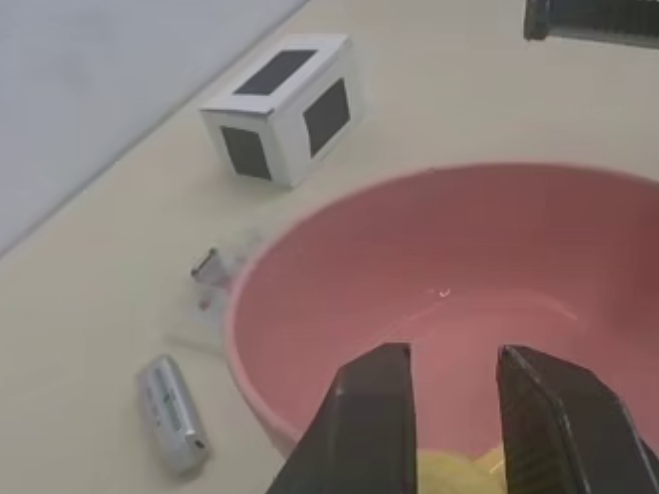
**Judging from the image, how far is the silver cylinder at pixel (174, 413) from pixel (311, 84) (inches)? Roughly is fine.**
10 inches

**Nearer to camera: the silver cylinder at pixel (174, 413), or pixel (311, 84)?**
the silver cylinder at pixel (174, 413)

**Less than 18 inches between the lens and pixel (225, 26)? Reply YES or NO.**
NO

**Distance from camera: which is greater, pixel (512, 222) or pixel (373, 114)?**
pixel (373, 114)

**Please compute the straight-line distance between pixel (225, 26) and pixel (192, 327). (in inches) Roughly is fine.**
15 inches

**Report the depth value at pixel (192, 327). (in inches) Roughly is fine.**
18 inches

**What's the z-distance of pixel (331, 0) from the camera (inches)? Roughly is fine.**
33 inches

**I'd like the distance from the camera to pixel (291, 138). (in inches) Roughly is fine.**
22 inches

